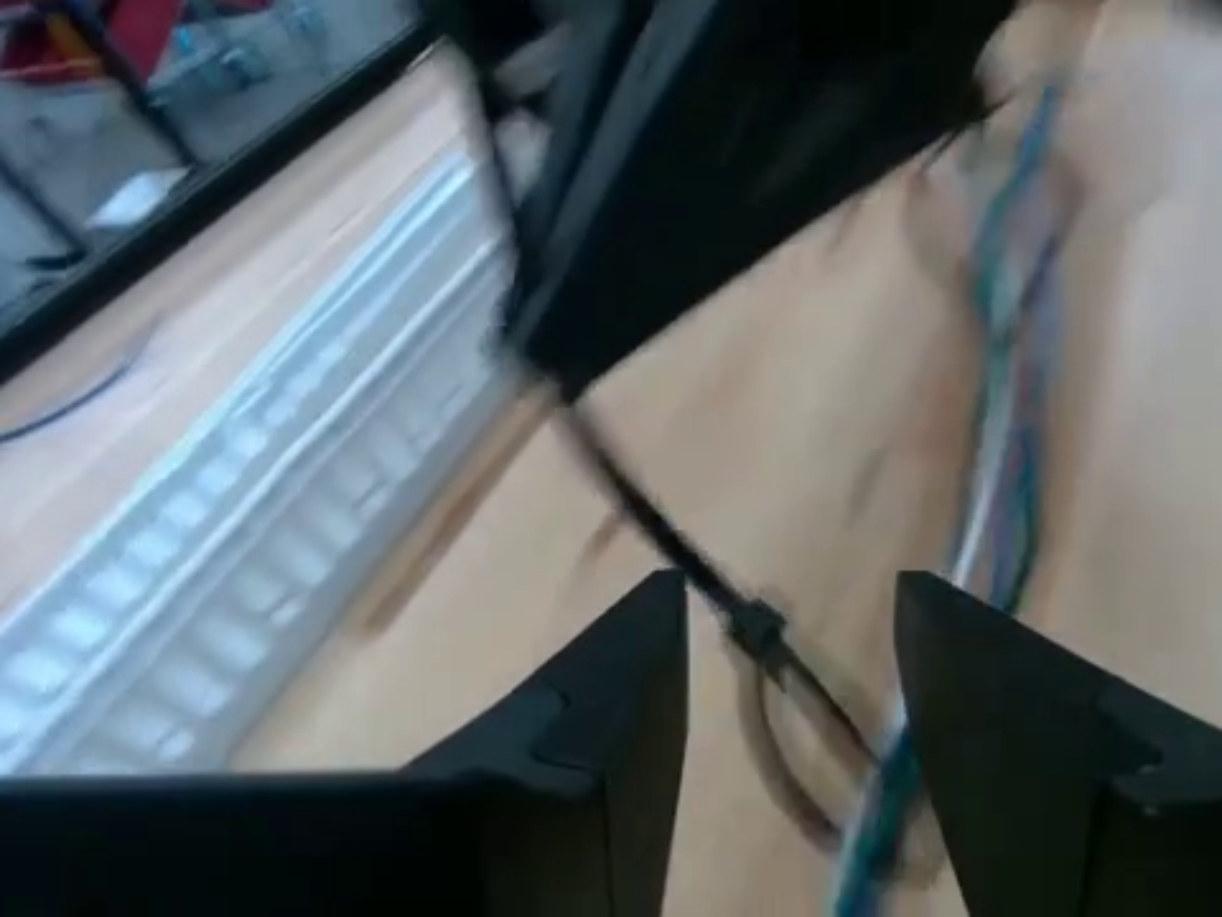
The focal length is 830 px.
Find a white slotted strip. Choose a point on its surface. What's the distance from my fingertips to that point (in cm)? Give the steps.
Where the fingertips would meet: pixel (801, 611), depth ≈ 11.0 cm
White slotted strip: pixel (126, 676), depth ≈ 20.0 cm
Forward = object depth − fingertip depth = 20.0 − 11.0 = 9.0 cm
Right of the fingertips ≈ -15.7 cm
Down from the fingertips ≈ 3.2 cm
Distance = √(forward² + right² + down²) = √(9.0² + (-15.7)² + 3.2²) = 18.4 cm
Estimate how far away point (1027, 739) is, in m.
0.07
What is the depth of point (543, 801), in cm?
4.5
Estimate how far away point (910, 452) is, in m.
0.23
